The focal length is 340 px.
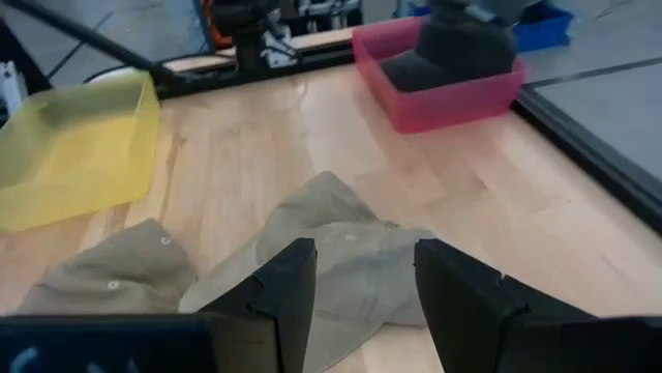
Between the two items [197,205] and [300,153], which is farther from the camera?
[300,153]

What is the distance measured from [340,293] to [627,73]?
2690mm

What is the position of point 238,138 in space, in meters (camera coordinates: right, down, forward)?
(-0.142, -0.075, 0.504)

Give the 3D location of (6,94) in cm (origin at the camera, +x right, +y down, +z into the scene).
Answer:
(-51.6, -14.7, 52.5)

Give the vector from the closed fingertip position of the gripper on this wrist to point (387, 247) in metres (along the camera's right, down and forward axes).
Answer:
(0.033, 0.028, 0.155)

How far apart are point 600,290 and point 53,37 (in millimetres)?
4046

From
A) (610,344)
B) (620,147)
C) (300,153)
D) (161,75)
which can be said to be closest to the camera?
(610,344)

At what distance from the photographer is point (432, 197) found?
38.1 cm

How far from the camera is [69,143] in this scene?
54.3cm

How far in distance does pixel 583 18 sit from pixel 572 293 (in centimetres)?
338.5

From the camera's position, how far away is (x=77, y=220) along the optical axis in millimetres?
412

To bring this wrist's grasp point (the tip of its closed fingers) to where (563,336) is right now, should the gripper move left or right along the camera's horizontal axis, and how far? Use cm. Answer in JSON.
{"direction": "right", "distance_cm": 2.2}

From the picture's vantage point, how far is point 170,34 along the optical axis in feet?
9.61

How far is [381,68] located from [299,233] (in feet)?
1.01

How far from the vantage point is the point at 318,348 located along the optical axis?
0.875 ft

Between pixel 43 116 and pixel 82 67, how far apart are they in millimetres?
2853

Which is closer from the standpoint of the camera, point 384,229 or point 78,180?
point 384,229

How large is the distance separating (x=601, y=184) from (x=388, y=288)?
284 millimetres

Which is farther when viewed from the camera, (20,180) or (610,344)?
(20,180)

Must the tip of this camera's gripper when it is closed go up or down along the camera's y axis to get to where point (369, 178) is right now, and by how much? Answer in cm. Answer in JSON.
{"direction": "up", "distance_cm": 3.0}

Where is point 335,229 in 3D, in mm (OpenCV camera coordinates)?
(3, 37, 297)

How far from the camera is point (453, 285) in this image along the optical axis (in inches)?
3.06

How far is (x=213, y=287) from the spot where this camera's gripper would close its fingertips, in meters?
0.23

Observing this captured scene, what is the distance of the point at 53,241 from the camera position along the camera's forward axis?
390 mm

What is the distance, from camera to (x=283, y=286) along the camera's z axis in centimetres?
6.9

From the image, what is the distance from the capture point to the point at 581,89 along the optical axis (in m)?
1.99

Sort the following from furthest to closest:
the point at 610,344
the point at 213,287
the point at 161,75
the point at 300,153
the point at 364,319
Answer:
the point at 161,75
the point at 300,153
the point at 213,287
the point at 364,319
the point at 610,344
